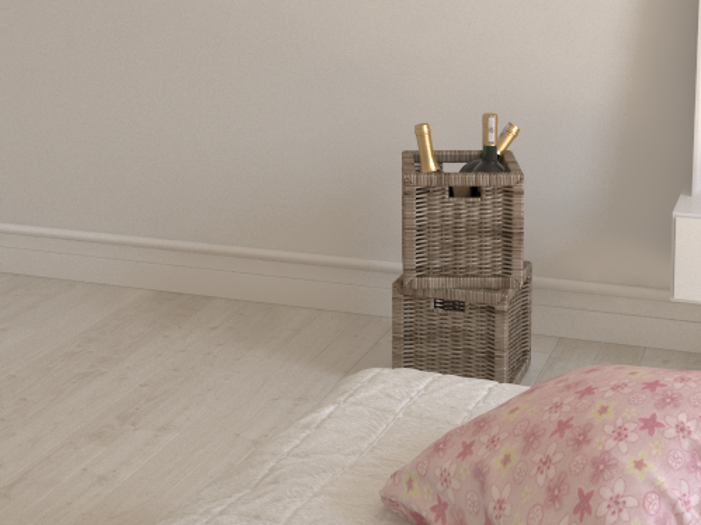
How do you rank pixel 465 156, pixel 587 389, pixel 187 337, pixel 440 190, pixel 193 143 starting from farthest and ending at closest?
pixel 193 143 > pixel 187 337 > pixel 465 156 > pixel 440 190 > pixel 587 389

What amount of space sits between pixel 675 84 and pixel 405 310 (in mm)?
893

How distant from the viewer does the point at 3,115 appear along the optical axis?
12.5 ft

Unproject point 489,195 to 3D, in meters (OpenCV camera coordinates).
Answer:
(0.32, -0.15, 2.85)

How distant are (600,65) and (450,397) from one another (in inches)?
65.7

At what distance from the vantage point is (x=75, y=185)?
380 centimetres

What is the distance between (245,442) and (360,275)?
86 cm

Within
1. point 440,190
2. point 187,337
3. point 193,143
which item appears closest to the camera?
point 440,190

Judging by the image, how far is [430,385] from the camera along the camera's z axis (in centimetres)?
173

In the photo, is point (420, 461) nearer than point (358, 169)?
Yes

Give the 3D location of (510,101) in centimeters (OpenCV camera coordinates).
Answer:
(42, -42, 325)

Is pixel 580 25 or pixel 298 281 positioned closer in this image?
pixel 580 25

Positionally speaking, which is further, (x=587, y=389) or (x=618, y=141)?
(x=618, y=141)

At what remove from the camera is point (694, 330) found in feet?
10.6

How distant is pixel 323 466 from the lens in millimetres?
1492

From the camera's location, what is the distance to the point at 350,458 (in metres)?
1.53

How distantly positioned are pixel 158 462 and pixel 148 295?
1102 millimetres

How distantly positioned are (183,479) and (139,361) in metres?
0.67

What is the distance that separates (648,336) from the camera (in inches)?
129

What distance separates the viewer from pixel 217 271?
3.68 metres

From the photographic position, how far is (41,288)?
150 inches

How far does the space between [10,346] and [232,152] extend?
0.79 metres

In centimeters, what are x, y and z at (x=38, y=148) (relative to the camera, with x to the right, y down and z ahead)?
(-95, -35, 381)
